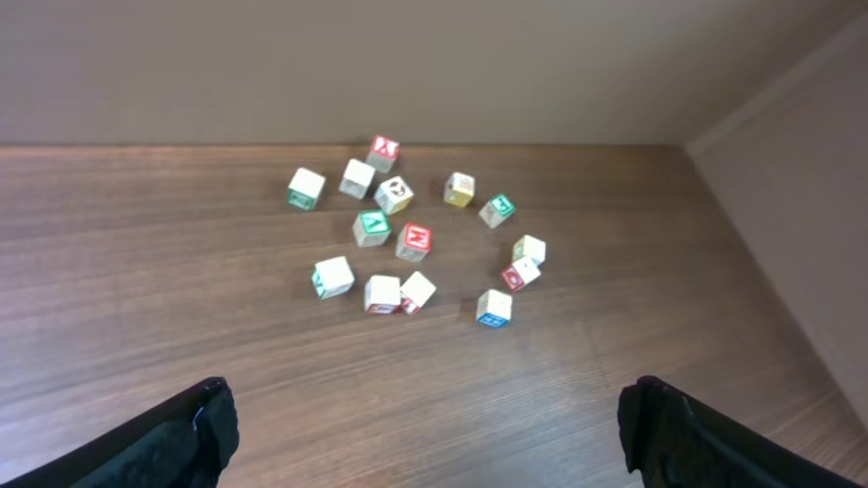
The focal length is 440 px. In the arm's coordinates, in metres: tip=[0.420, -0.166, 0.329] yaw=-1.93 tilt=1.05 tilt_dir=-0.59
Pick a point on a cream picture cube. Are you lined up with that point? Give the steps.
Cream picture cube: at (332, 278)
Where the gripper would land if lowered straight down: (281, 482)
Offset right in the image ≈ 0.015 m
Offset up in the image ≈ 0.179 m
Image right, in the arm's axes = (cos(yaw), sin(yaw)) = (cos(-1.93), sin(-1.93)) = (-0.352, -0.936)
Image up, in the arm's axes = (-sin(yaw), cos(yaw)) = (0.936, -0.352)
Move = offset right × image right + offset up × image up = 0.015 × (-0.352, -0.936) + 0.179 × (0.936, -0.352) = (0.162, -0.077) m
Target = tip + move = (0.420, -0.166) + (0.162, -0.077) = (0.582, -0.243) m
Length of the move = √(0.162² + (-0.077)²) = 0.179 m
Lined up (within 0.02 m)? 0.179 ≥ 0.02, so no
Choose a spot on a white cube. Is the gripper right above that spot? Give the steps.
White cube: at (495, 302)
Where the gripper would land if lowered straight down: (281, 482)
Offset right in the image ≈ 0.197 m
Offset up in the image ≈ 0.185 m
Image right, in the arm's axes = (cos(yaw), sin(yaw)) = (cos(-1.93), sin(-1.93)) = (-0.352, -0.936)
Image up, in the arm's axes = (-sin(yaw), cos(yaw)) = (0.936, -0.352)
Move = offset right × image right + offset up × image up = 0.197 × (-0.352, -0.936) + 0.185 × (0.936, -0.352) = (0.104, -0.250) m
Target = tip + move = (0.420, -0.166) + (0.104, -0.250) = (0.524, -0.416) m
Length of the move = √(0.104² + (-0.250)²) = 0.271 m
Lined up (within 0.02 m)? 0.271 ≥ 0.02, so no
